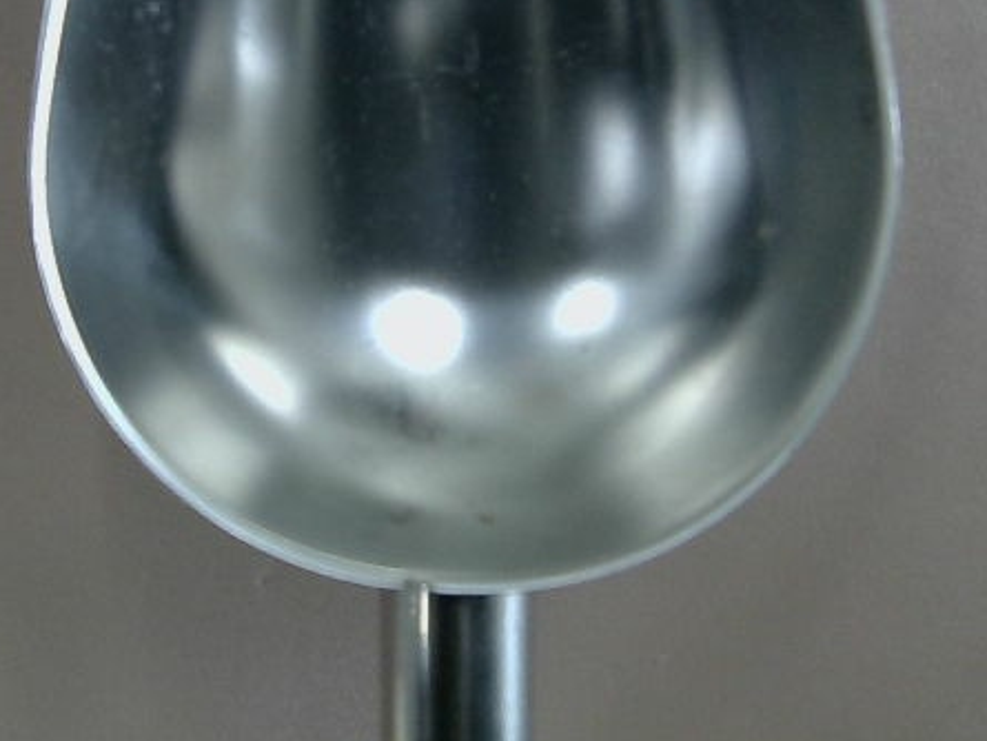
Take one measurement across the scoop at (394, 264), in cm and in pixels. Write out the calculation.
Physical size ~ 13.1 cm
Opposite edges: (41, 264), (883, 264)
Apparent size = 883 - 41 = 842 px
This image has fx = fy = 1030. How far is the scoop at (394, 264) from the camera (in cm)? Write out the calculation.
Distance from the camera = focal length * physical size / apparent size = 1030 * 13.1 / 842 = 16.0 cm
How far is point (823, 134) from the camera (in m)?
0.164
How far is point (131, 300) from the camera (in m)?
0.143
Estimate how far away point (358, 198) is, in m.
0.152
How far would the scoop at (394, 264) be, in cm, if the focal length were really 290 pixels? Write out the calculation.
Distance from the camera = focal length * physical size / apparent size = 290 * 13.1 / 842 = 4.5 cm
